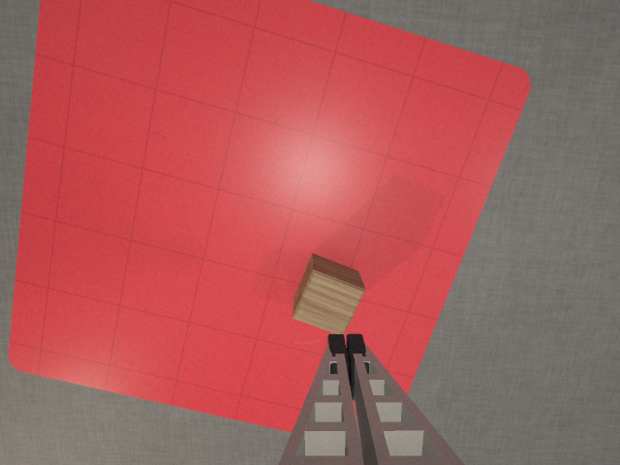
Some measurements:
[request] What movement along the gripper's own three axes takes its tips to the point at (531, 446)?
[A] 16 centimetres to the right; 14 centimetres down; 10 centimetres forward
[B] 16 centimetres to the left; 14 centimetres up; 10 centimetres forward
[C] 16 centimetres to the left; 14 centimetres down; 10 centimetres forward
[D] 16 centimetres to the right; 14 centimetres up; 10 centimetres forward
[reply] A
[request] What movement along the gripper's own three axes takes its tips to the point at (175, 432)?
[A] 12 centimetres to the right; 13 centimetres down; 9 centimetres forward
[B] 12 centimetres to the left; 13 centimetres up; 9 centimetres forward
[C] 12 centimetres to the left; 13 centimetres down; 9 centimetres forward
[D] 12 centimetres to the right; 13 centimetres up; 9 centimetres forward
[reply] C
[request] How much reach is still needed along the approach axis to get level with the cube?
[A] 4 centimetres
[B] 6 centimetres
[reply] B
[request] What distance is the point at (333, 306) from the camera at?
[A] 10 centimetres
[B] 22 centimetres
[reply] B
